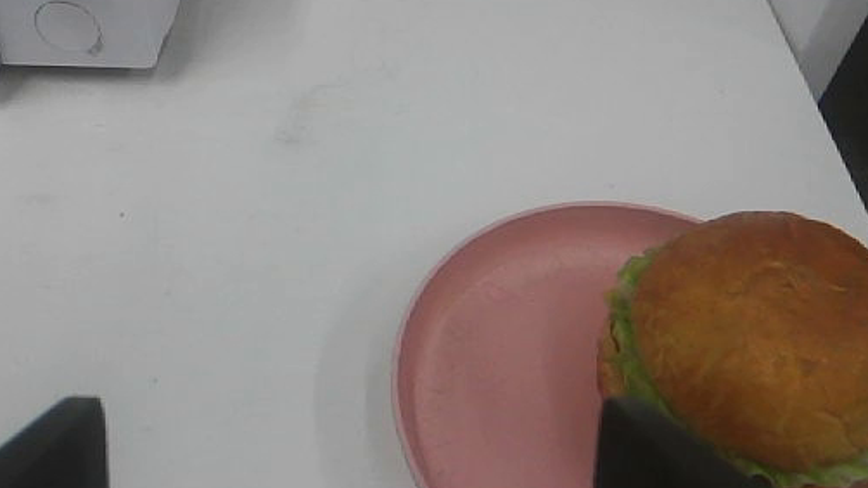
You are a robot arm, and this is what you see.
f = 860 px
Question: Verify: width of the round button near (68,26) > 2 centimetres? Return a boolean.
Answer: True

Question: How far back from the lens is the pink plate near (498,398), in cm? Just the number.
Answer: 37.9

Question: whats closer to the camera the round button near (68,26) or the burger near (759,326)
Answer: burger

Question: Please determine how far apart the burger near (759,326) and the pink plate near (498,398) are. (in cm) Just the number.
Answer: 12.8

